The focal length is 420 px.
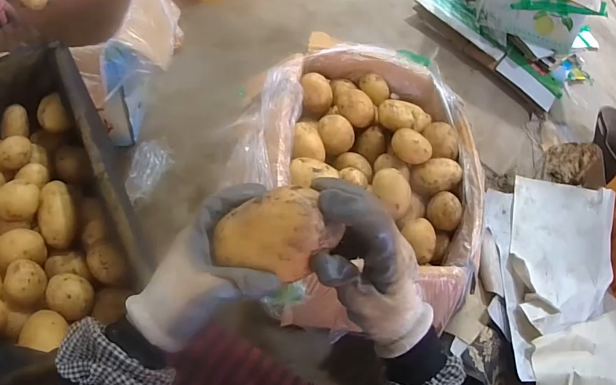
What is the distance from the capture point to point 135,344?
309 millimetres

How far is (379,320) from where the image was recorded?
0.318m

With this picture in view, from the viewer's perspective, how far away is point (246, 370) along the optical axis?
1.362ft

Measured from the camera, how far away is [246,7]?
1490 millimetres

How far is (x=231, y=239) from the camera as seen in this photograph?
1.071ft

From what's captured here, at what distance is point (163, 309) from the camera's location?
30.2cm

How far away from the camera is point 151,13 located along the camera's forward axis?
876 millimetres

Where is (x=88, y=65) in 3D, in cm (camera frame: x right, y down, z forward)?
(-44.1, -26.2, 74.7)

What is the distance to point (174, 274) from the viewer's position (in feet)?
1.021

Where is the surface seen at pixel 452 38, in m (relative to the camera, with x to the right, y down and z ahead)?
(0.608, -0.599, 1.550)

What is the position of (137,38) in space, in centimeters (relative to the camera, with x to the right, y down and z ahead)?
(-36.0, -33.8, 81.6)

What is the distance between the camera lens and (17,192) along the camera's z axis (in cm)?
54.1
